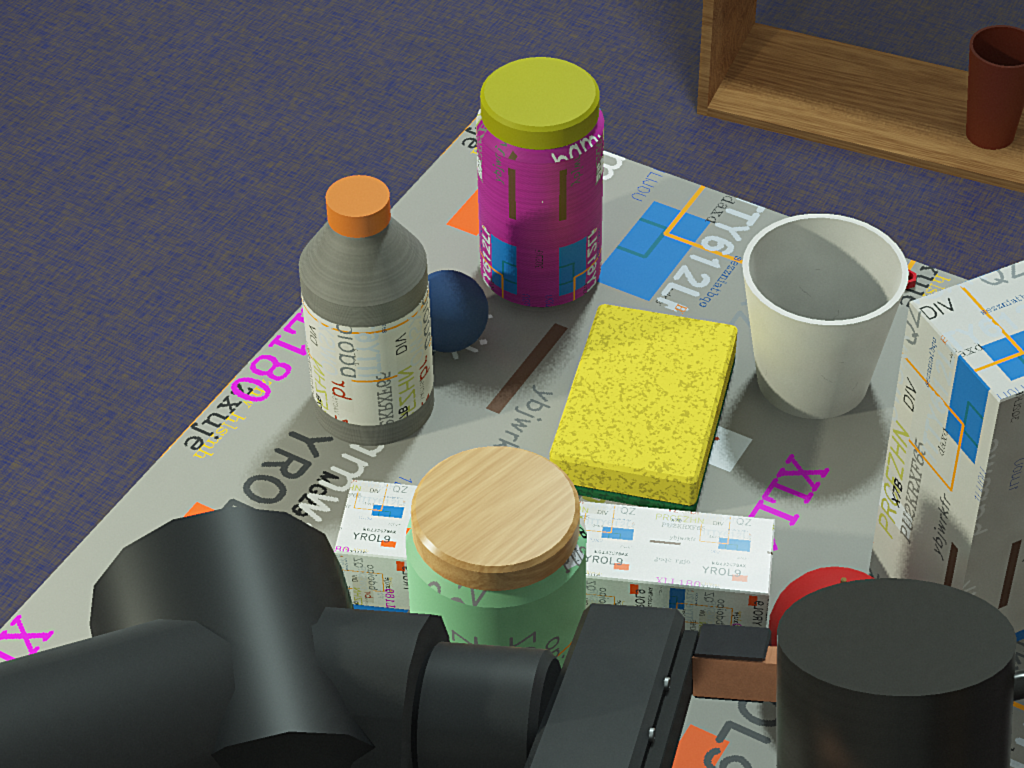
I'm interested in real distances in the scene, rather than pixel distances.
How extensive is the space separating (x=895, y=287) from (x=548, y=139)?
187mm

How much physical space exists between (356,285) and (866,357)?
0.836ft

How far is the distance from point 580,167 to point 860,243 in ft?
0.48

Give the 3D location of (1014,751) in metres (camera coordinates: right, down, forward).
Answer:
(0.223, 0.163, 1.019)

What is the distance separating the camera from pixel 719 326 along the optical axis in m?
1.18

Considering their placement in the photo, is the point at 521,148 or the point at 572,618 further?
the point at 521,148

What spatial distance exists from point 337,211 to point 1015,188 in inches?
55.01

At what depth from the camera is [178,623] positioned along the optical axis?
80.4 centimetres

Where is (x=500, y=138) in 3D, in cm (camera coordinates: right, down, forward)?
(-0.6, -12.3, 114.7)

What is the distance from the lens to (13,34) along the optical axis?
253.9cm

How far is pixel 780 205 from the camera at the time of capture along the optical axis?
2321 millimetres

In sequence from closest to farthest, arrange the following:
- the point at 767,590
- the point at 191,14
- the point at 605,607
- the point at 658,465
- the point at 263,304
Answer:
1. the point at 605,607
2. the point at 767,590
3. the point at 658,465
4. the point at 263,304
5. the point at 191,14

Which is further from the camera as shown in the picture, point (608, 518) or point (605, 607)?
point (608, 518)

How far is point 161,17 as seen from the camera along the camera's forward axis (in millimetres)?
2558

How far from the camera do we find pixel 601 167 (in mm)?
1178

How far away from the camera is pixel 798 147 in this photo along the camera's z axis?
93.88 inches

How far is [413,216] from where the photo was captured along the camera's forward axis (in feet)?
4.19
